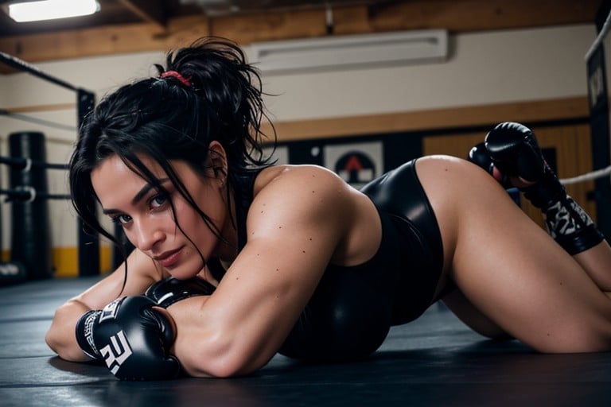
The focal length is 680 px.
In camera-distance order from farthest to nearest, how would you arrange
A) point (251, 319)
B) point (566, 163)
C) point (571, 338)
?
1. point (566, 163)
2. point (571, 338)
3. point (251, 319)

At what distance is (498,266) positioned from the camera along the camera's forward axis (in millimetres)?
1264

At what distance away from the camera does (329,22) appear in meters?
6.11

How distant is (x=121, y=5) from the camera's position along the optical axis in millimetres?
6164

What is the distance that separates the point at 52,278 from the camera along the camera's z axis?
5.89 meters

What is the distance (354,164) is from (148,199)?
17.1ft

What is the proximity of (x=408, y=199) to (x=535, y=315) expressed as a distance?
333 mm

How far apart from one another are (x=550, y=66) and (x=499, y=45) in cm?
47

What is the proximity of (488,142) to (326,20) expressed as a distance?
4907 mm

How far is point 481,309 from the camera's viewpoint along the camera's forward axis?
4.34 feet

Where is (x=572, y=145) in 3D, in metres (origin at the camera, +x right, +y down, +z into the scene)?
(2.29, -0.50, 5.81)

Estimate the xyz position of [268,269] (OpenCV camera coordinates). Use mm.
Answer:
(-56, 99, 1020)

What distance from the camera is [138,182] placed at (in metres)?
1.05

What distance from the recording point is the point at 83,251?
5.83 m

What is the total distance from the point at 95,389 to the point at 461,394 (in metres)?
0.56

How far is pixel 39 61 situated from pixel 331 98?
9.58ft

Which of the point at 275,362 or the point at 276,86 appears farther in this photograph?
the point at 276,86

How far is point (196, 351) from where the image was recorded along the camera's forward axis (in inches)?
41.5

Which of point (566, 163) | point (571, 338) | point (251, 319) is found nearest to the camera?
point (251, 319)

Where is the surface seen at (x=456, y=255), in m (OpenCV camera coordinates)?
(0.30, 0.10, 1.34)

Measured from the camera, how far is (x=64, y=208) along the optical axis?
21.5 feet

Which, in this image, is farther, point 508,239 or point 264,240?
point 508,239

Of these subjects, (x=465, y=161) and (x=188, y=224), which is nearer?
(x=188, y=224)
